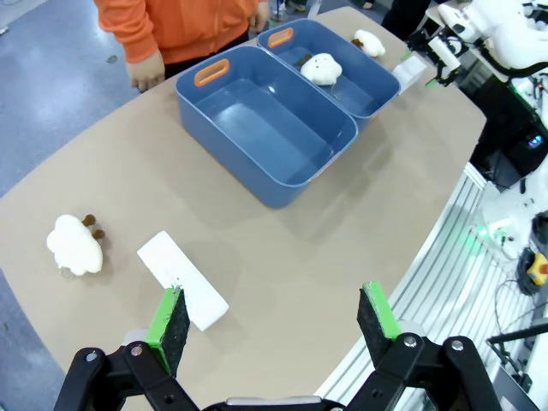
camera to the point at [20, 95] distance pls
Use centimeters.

Roughly 146.1 centimeters from the viewpoint.

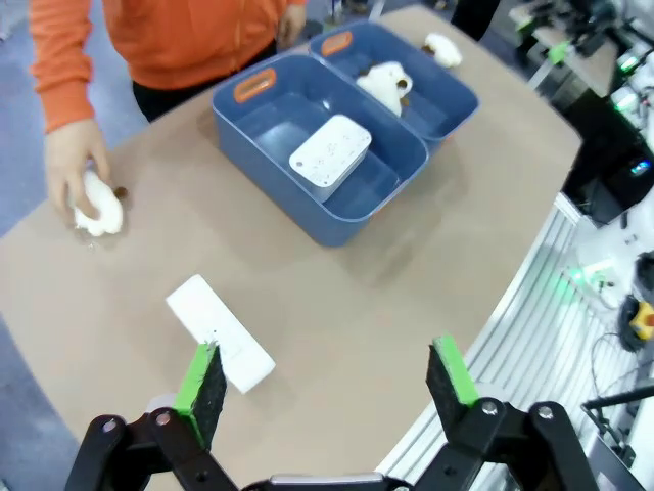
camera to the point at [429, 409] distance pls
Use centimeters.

Roughly 58.6 centimeters from the viewpoint.

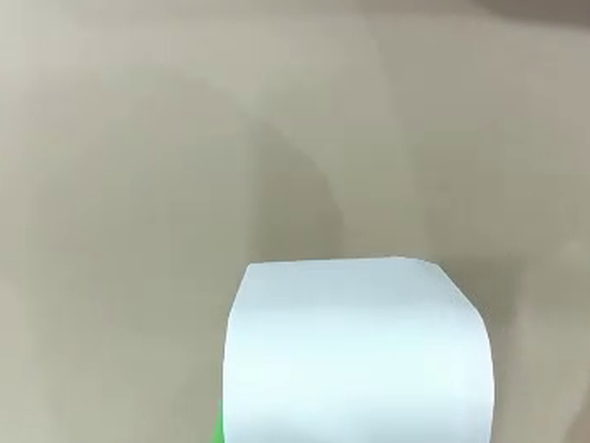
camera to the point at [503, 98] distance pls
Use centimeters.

Roughly 17.9 centimeters from the viewpoint.

